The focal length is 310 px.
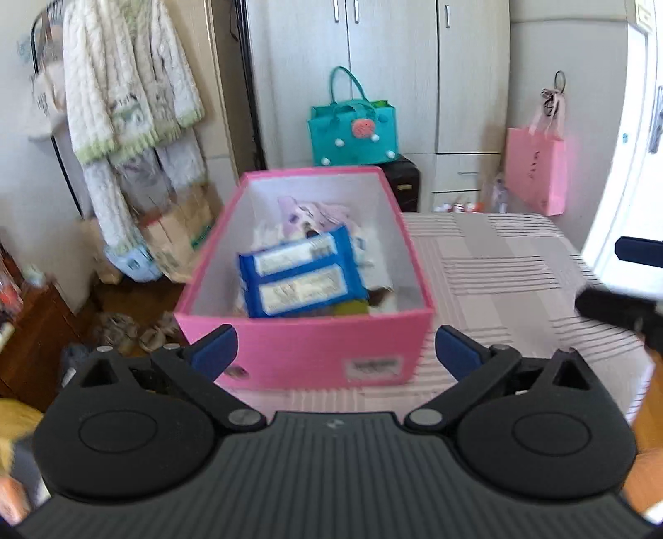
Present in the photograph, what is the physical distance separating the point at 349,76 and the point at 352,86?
43 mm

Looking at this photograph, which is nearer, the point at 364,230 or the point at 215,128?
the point at 364,230

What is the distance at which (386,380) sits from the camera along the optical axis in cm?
27.3

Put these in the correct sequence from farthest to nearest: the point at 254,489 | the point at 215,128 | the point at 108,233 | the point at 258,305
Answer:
1. the point at 215,128
2. the point at 108,233
3. the point at 258,305
4. the point at 254,489

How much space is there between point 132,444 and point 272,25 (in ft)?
3.924

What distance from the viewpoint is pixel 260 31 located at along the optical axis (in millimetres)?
868

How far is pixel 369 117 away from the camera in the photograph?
0.937 metres

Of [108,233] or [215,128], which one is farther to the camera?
[215,128]

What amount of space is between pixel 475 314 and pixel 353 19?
1.060 meters

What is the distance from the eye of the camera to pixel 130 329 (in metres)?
1.105

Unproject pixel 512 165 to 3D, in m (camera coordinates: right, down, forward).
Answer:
(0.699, -0.355, 1.030)

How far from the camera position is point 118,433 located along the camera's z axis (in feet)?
0.145

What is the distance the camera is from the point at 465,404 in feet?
0.207

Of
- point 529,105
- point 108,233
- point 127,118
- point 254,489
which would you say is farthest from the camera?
point 529,105

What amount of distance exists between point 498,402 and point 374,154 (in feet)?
3.417

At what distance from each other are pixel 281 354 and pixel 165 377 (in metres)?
0.168

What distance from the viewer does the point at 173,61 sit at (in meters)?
0.844

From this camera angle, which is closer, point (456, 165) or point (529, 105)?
point (529, 105)

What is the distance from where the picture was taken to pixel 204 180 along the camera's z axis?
49.96 inches

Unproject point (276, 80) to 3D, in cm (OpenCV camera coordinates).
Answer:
(-21.0, -64.1, 98.7)

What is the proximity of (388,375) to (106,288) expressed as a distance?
1.635 metres

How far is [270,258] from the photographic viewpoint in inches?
13.32

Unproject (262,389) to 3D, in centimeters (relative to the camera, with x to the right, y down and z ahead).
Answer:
(-7.1, 13.3, 28.2)
